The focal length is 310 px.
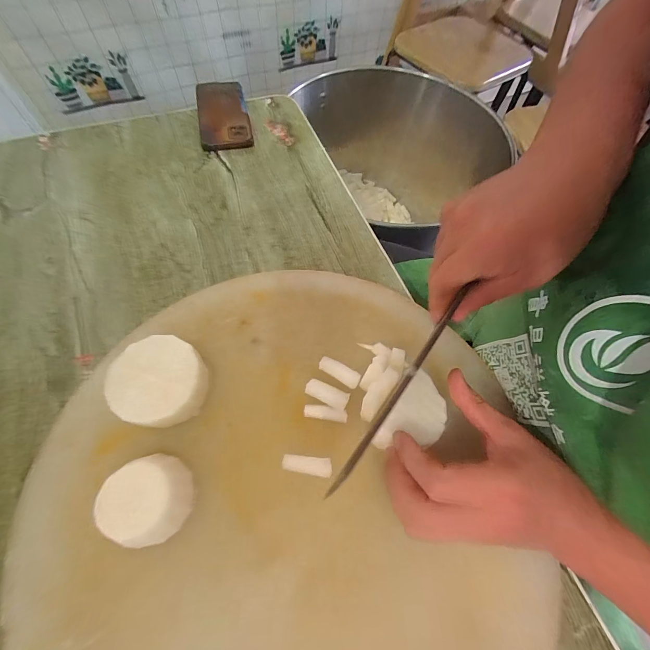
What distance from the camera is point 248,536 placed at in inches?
9.21

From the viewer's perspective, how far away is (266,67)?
0.97 metres

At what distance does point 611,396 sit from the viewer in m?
0.20

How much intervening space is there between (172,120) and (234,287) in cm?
36.8

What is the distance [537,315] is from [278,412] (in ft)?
0.75

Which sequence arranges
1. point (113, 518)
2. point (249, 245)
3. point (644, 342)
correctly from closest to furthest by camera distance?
1. point (644, 342)
2. point (113, 518)
3. point (249, 245)

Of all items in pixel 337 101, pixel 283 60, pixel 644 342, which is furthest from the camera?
pixel 283 60

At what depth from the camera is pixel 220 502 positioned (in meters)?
0.24

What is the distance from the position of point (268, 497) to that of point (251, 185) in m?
0.39

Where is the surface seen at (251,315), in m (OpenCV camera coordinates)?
(-0.075, -0.010, 0.317)

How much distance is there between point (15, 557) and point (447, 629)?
0.31 m

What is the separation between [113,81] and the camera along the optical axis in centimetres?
82.4

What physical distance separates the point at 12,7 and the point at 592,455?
4.054ft

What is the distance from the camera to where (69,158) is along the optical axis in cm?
44.1

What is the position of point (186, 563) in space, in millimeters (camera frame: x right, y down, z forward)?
(-100, 172, 224)

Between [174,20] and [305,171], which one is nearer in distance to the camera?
[305,171]

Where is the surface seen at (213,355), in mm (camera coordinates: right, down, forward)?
(-106, 30, 295)

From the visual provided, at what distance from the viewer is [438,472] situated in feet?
0.63

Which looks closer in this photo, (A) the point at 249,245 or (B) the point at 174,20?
(A) the point at 249,245

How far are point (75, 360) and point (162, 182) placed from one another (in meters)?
0.26

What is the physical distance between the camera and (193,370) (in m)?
0.25

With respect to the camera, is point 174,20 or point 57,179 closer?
point 57,179

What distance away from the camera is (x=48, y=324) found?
0.33 m
